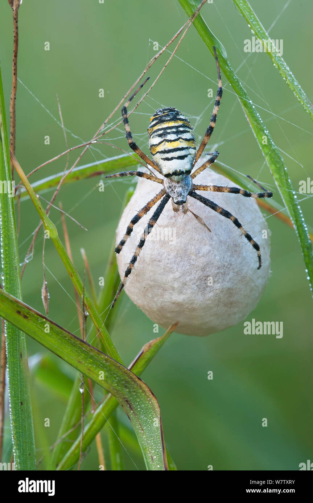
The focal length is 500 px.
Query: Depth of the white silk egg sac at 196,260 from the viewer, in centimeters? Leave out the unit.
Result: 7.1
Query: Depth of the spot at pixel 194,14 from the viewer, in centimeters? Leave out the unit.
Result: 6.3
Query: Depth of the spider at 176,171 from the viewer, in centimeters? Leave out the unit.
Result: 7.7
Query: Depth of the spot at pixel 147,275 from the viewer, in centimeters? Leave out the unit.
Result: 7.5
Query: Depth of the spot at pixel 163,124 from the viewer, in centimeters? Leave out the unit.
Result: 7.8
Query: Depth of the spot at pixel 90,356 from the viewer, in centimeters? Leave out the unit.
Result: 6.1
